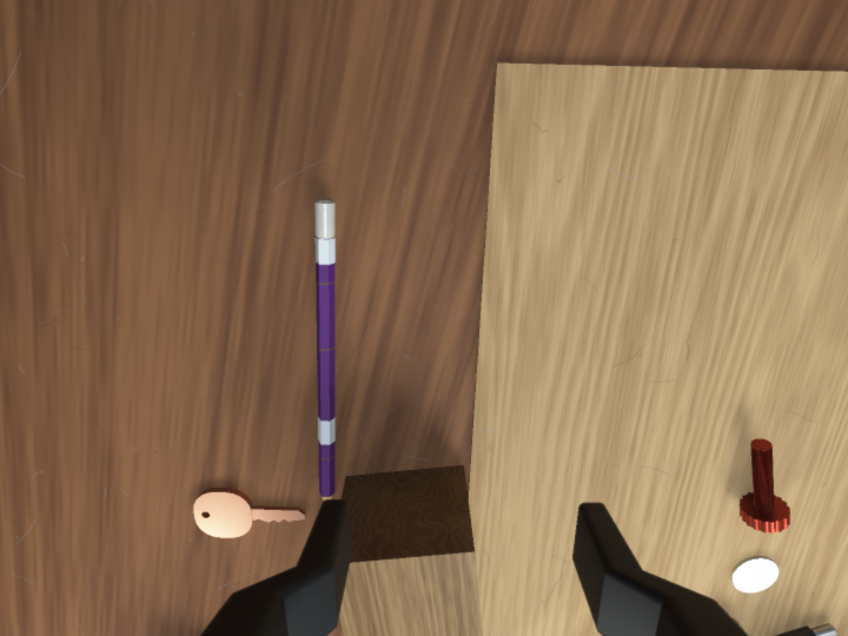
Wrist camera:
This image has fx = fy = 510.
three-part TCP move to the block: left by 0.6in, down by 1.4in, forward by 1.1in
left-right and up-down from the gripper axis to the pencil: left by 2.0in, up by 1.2in
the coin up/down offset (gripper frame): down by 3.8in
